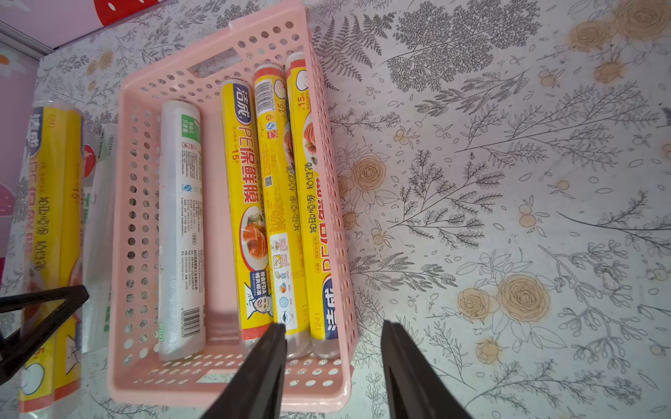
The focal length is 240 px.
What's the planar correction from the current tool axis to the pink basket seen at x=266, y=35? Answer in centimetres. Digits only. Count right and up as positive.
-7.3, 12.9
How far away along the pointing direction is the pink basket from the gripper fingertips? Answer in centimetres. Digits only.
24.6
